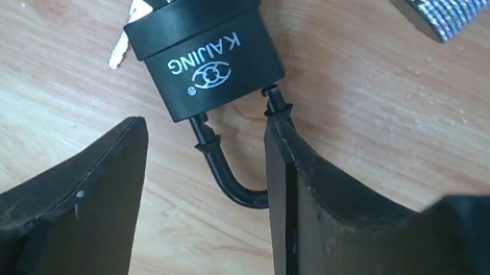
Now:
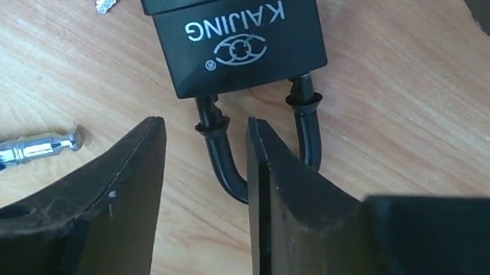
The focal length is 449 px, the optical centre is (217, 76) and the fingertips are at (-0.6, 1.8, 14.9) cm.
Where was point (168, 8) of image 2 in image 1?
[153, 53]
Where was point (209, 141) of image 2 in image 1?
[207, 156]
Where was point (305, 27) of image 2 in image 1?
[259, 49]
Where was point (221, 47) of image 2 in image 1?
[196, 75]
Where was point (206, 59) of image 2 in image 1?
[188, 87]
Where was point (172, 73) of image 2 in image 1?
[166, 103]
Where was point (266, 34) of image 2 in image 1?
[228, 60]
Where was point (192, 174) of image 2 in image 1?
[203, 190]
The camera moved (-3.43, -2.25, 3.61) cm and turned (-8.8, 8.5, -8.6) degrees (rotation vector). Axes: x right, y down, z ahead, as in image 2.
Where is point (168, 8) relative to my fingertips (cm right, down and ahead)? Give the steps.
In image 1: (153, 53)
Lens distortion: small
With the camera's turn undone = (153, 53) rotated by (8.8, -8.5, 8.6) degrees = (91, -34)
Disparity in x = 91 - 168 = -77 px
Pixels from centre = 91 - 217 = -126 px
Depth = (focal length × move right - pixels from centre × move ahead) / disparity = (449 × (-3.43) - (-126) × 3.61) / (-77) = (-1540.07 - (-454.86)) / (-77) = -1085.21 / (-77) = 14.1 cm
Right of the camera = (x - centre x) × depth / focal length = (168 - 217) × 14.1 / 449 = -1.5 cm
Down from the camera = (y - centre y) × depth / focal length = (8 - 76) × 14.1 / 449 = -2.1 cm
Offset = (right, down, depth) - fingertips = (-1.5, -2.1, 14.1) - (-0.6, 1.8, 14.9) = (-0.9, -3.9, -0.8) cm
Between the fingers? no
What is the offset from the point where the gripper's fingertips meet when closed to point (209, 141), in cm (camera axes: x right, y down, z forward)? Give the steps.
In image 1: (207, 156)
Lens distortion: small
With the camera's turn undone = (207, 156) rotated by (8.8, -8.5, 8.6) degrees = (134, 80)
Disparity in x = 134 - 209 = -75 px
Pixels from centre = 134 - 217 = -83 px
Depth = (focal length × move right - pixels from centre × move ahead) / disparity = (449 × (-3.43) - (-83) × 3.61) / (-75) = (-1540.07 - (-299.63)) / (-75) = -1240.44 / (-75) = 16.5 cm
Right of the camera = (x - centre x) × depth / focal length = (209 - 217) × 16.5 / 449 = -0.3 cm
Down from the camera = (y - centre y) × depth / focal length = (141 - 76) × 16.5 / 449 = 2.4 cm
Offset = (right, down, depth) - fingertips = (-0.3, 2.4, 16.5) - (-0.6, 1.8, 14.9) = (0.3, 0.6, 1.6) cm
Between the fingers? maybe
